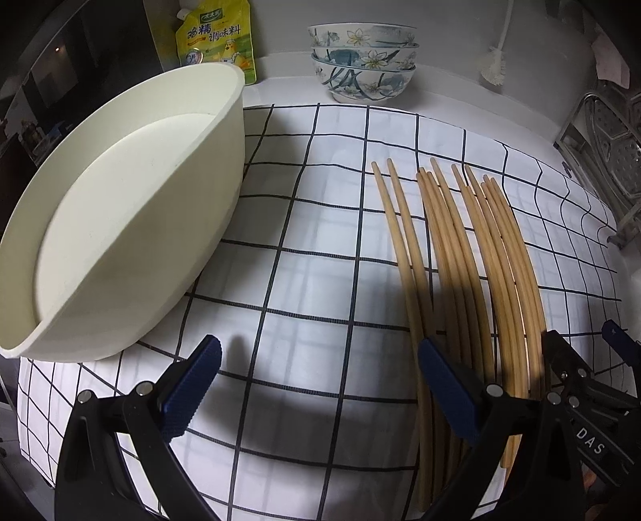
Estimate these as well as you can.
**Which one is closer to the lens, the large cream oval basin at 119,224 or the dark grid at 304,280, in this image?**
The large cream oval basin, I think.

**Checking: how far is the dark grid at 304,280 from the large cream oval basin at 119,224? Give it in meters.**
Straight line: 0.099 meters.

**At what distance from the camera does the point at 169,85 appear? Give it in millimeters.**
It's 168 millimeters away.

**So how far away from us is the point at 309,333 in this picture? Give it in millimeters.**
125 millimeters.

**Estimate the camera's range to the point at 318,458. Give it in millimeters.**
95 millimeters from the camera.

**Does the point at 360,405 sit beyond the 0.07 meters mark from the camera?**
yes

